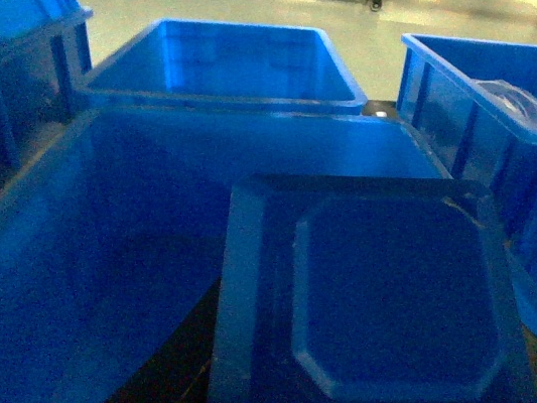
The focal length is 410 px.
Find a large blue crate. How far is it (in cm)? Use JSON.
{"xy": [180, 63], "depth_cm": 79.0}
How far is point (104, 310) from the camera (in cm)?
37.0
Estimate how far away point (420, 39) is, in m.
0.82
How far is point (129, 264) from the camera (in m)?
0.42
